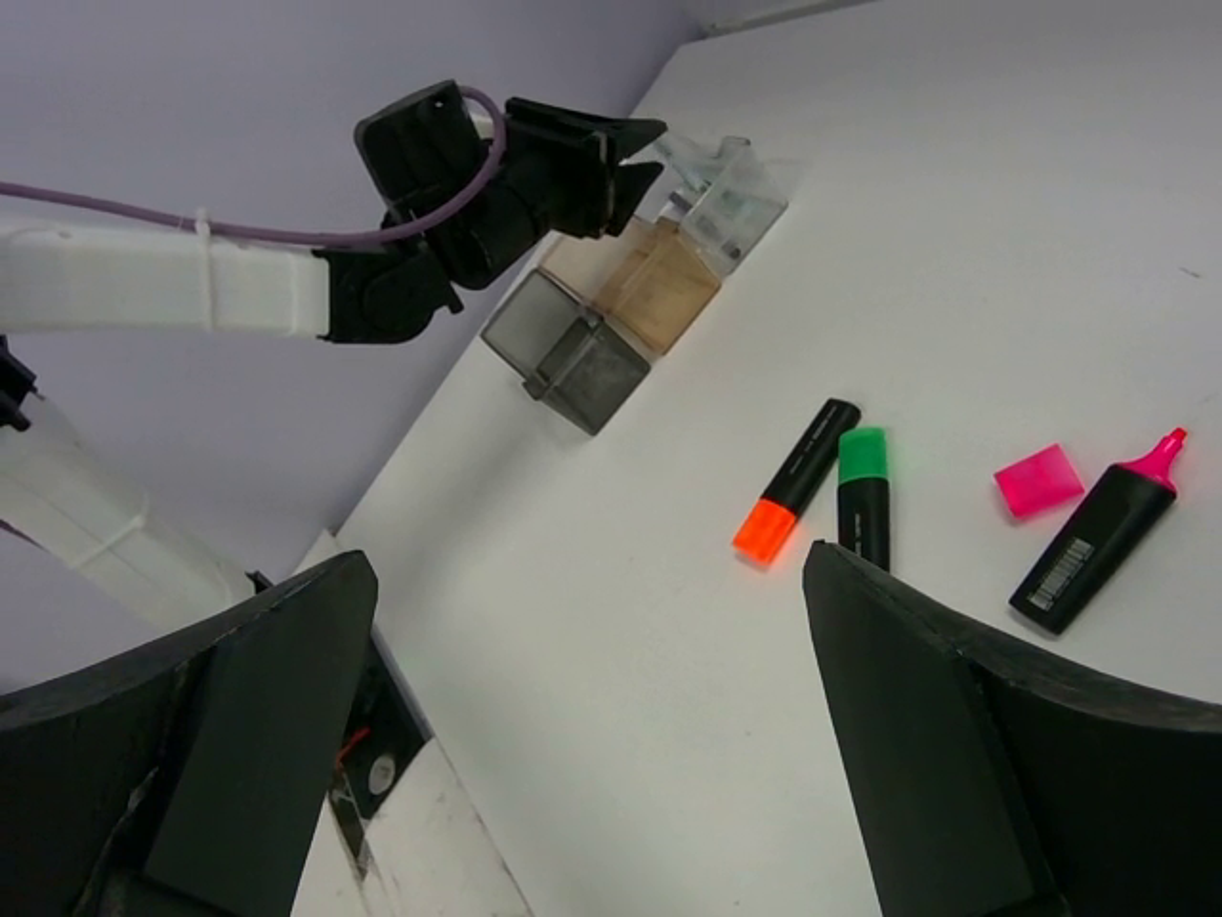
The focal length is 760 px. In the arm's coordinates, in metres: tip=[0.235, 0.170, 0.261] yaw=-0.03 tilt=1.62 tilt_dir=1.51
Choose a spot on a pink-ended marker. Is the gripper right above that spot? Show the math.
Pink-ended marker: at (1131, 497)
Where the gripper would land: (1000, 846)
Gap right in the image ≈ 0.098 m
Gap up in the image ≈ 0.107 m
Image right, in the arm's axes = (cos(yaw), sin(yaw)) = (cos(-0.03), sin(-0.03)) = (1.000, -0.030)
Image up, in the arm's axes = (-sin(yaw), cos(yaw)) = (0.030, 1.000)
Move = gap right × image right + gap up × image up = 0.098 × (1.000, -0.030) + 0.107 × (0.030, 1.000) = (0.101, 0.104) m
Target = tip + move = (0.235, 0.170) + (0.101, 0.104) = (0.336, 0.274) m
Distance to move = √(0.101² + 0.104²) = 0.145 m
Lined up (within 0.02 m)? 0.145 ≥ 0.02, so no
